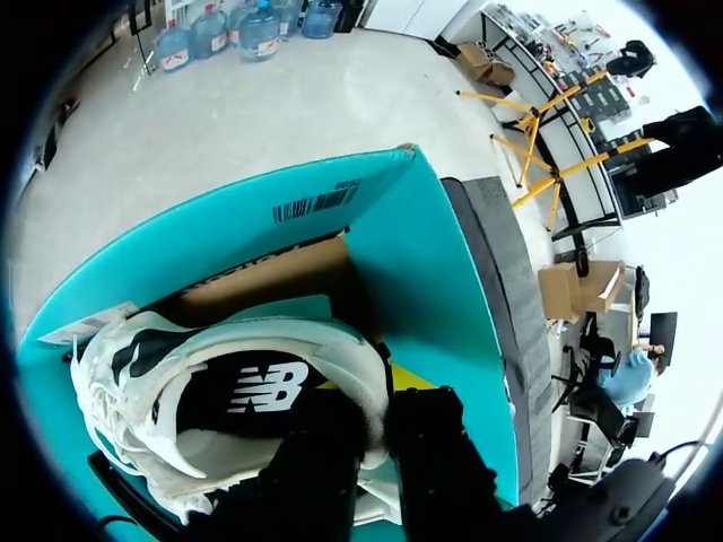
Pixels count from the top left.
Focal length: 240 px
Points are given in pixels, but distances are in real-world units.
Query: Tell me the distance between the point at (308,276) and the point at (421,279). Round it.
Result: about 12 centimeters
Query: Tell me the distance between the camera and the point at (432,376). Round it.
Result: about 16 centimeters
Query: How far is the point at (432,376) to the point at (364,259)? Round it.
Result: about 11 centimeters
